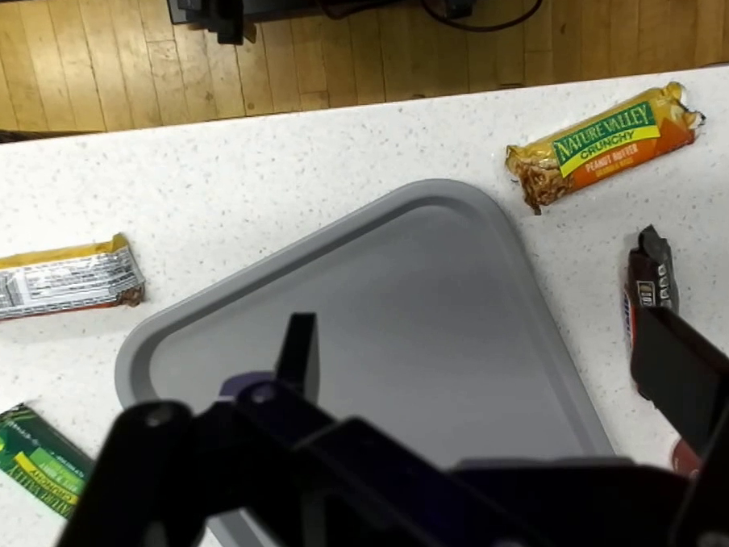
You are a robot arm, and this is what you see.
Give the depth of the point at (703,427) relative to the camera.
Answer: roughly 0.124m
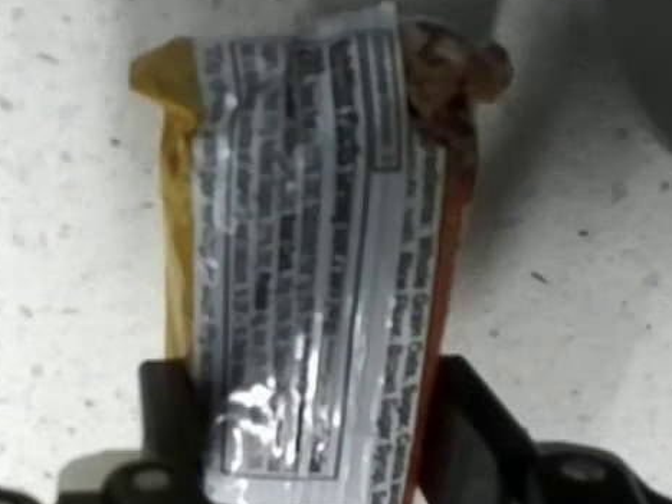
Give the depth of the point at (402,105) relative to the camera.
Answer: roughly 0.143m
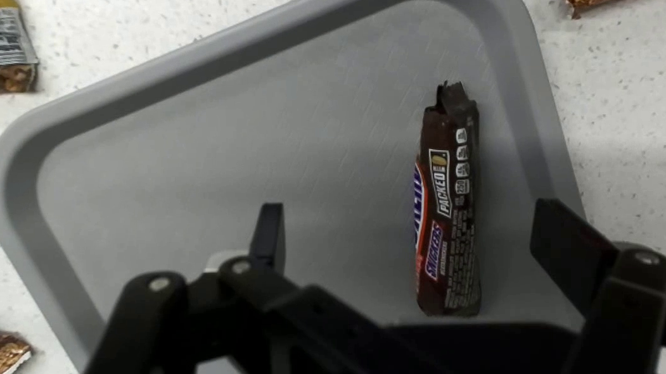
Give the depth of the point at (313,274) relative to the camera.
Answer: roughly 0.280m
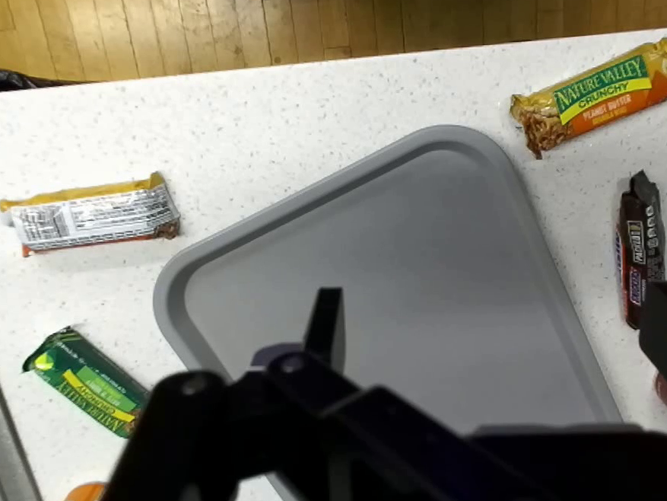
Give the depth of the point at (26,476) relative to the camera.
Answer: roughly 0.539m
